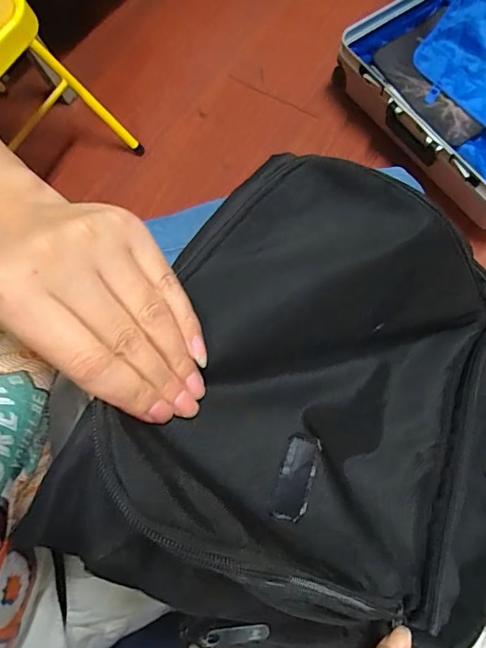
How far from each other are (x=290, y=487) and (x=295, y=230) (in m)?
0.15

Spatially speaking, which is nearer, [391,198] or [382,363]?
[391,198]

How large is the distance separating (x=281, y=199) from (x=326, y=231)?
0.113 ft

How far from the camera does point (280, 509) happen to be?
0.25 metres

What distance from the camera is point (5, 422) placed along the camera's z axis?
0.757 feet

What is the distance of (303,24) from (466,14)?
1.669 ft

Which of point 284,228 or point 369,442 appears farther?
point 369,442

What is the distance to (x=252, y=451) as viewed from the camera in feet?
0.83

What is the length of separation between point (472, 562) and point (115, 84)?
4.741 ft

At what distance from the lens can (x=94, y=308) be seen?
0.21 metres

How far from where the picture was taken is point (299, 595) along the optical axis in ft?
0.69

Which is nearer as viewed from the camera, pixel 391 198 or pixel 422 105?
pixel 391 198

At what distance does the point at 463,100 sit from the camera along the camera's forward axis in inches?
41.27

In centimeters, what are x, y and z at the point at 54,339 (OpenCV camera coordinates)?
(-7.2, 0.6, 19.5)

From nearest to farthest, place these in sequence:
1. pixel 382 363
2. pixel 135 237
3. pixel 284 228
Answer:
1. pixel 135 237
2. pixel 284 228
3. pixel 382 363

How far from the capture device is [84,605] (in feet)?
1.07

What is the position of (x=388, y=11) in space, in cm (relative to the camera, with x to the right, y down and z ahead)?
(37.5, -78.5, 100.8)

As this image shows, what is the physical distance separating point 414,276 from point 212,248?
0.14m

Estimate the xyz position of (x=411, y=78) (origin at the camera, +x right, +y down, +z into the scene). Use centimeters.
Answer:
(47.6, -67.9, 109.8)

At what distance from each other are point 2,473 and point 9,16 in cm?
96.5

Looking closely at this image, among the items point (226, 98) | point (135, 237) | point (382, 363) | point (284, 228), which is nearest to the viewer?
point (135, 237)

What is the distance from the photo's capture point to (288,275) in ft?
0.85

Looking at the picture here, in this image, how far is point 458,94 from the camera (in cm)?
104.9
